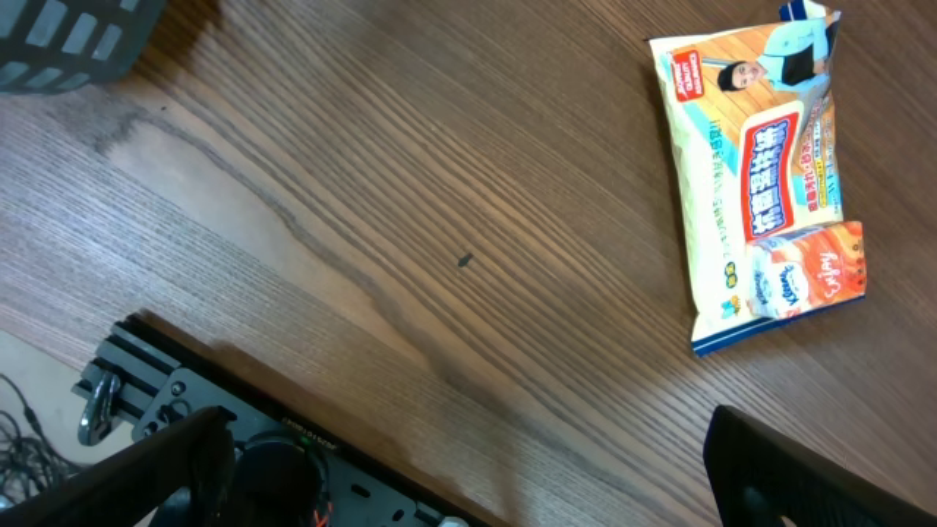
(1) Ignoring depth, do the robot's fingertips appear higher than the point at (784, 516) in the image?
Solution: yes
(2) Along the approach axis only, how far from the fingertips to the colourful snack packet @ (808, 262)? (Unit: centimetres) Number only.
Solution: 21.3
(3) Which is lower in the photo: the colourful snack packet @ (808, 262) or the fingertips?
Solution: the fingertips
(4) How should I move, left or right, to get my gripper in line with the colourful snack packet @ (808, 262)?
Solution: right
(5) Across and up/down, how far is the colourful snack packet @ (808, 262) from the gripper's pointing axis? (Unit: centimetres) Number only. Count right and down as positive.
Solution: [22.7, 6.5]
